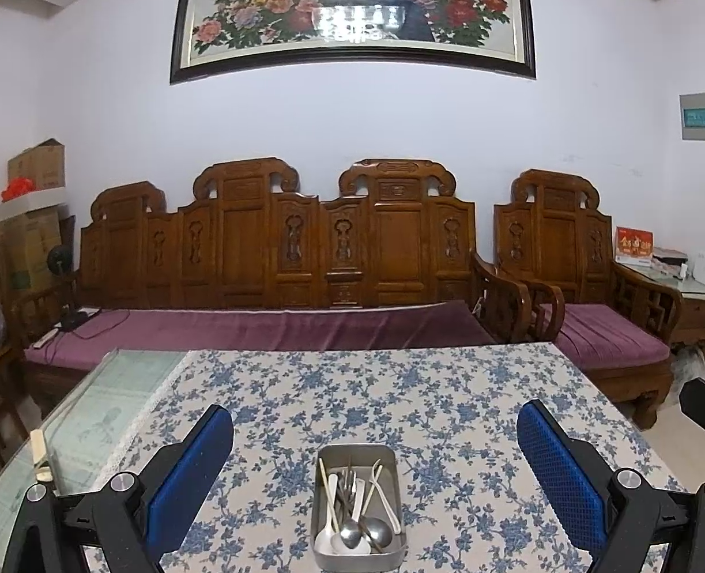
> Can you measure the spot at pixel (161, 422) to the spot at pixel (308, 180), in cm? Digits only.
120.8
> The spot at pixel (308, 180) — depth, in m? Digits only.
1.550
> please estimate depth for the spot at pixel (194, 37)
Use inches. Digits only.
52.3
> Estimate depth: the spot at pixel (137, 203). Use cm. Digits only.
155.3
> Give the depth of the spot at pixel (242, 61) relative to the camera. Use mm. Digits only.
1384
